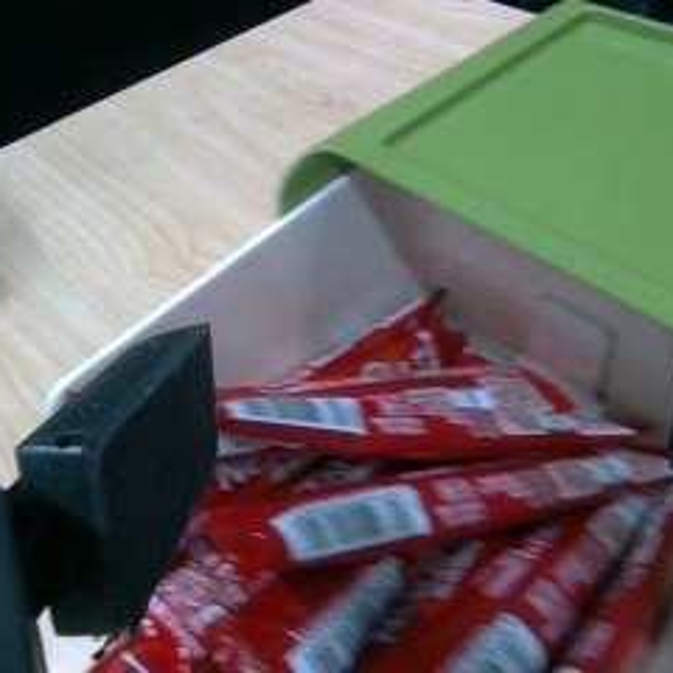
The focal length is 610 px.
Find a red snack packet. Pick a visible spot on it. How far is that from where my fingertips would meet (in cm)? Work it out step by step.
Where the fingertips would meet: at (431, 371), depth ≈ 11.2 cm
Red snack packet: at (416, 511), depth ≈ 13.5 cm
Ahead = object depth - fingertip depth = 13.5 - 11.2 = 2.3 cm
Right of the fingertips ≈ -0.1 cm
Down from the fingertips ≈ 3.2 cm
Distance = √(ahead² + right² + down²) = √(2.3² + (-0.1)² + 3.2²) = 3.9 cm
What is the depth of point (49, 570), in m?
0.064
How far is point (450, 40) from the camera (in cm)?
47.9
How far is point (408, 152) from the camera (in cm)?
16.7
